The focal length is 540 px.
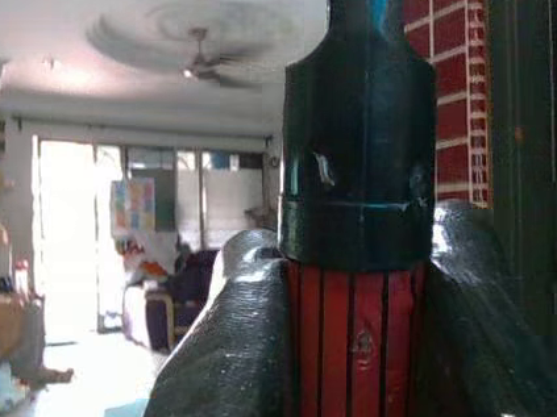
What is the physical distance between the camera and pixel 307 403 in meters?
0.077

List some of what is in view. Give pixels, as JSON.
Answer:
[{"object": "ceiling fan", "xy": [200, 70]}]

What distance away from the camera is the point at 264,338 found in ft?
0.210

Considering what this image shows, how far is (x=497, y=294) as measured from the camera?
6.7cm

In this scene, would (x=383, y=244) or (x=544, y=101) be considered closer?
(x=383, y=244)

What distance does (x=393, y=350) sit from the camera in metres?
0.073

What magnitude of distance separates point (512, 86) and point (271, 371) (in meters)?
0.755

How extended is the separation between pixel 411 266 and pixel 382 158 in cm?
1.5

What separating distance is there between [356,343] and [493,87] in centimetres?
71.7

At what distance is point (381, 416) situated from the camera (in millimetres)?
75

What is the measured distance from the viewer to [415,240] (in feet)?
0.231

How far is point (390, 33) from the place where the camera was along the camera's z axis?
0.066 metres

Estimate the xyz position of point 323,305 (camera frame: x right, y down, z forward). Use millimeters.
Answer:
(6, 13, 72)

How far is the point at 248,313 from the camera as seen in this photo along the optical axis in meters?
0.067

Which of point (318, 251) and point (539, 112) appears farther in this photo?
point (539, 112)

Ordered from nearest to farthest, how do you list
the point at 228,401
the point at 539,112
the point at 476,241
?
the point at 228,401 < the point at 476,241 < the point at 539,112

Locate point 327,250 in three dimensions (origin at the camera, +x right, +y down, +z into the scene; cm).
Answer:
(0.6, 0.6, 7.0)

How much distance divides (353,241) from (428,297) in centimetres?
1.4
